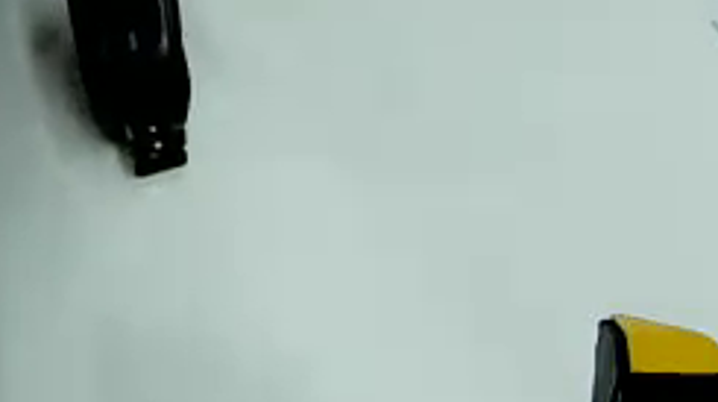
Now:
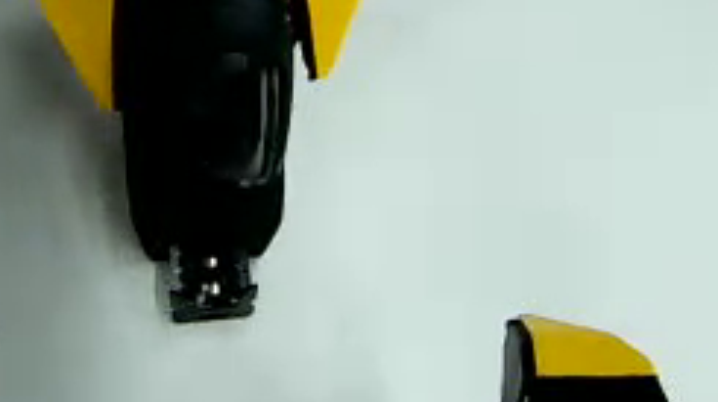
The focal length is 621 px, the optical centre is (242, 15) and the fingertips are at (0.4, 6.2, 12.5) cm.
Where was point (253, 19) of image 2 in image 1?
out of view
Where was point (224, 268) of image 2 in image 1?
[161, 131]
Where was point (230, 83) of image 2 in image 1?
out of view
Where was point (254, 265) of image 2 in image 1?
[182, 128]
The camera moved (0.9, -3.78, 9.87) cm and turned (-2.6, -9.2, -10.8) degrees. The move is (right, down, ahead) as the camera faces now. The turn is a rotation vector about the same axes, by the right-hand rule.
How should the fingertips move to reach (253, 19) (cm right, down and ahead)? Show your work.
In image 1: out of view, so can't triangulate
Estimated depth ≈ 14.0 cm
Right of the camera = (x − centre x) × depth ÷ focal length = (253 − 242) × 14.0 ÷ 621 = 0.2 cm
Down from the camera = (y − centre y) × depth ÷ focal length = (19 − 15) × 14.0 ÷ 621 = 0.1 cm
Offset = (right, down, depth) − fingertips = (0.2, 0.1, 14.0) − (0.4, 6.2, 12.5) = (-0.2, -6.1, 1.5) cm
Would the fingertips close on that exact spot? no
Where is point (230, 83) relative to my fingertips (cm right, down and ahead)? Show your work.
In image 1: out of view, so can't triangulate
Estimated depth ≈ 13.9 cm
Right of the camera = (x − centre x) × depth ÷ focal length = (230 − 242) × 13.9 ÷ 621 = -0.3 cm
Down from the camera = (y − centre y) × depth ÷ focal length = (83 − 15) × 13.9 ÷ 621 = 1.5 cm
Offset = (right, down, depth) − fingertips = (-0.3, 1.5, 13.9) − (0.4, 6.2, 12.5) = (-0.7, -4.7, 1.4) cm
Would the fingertips close on that exact spot? no
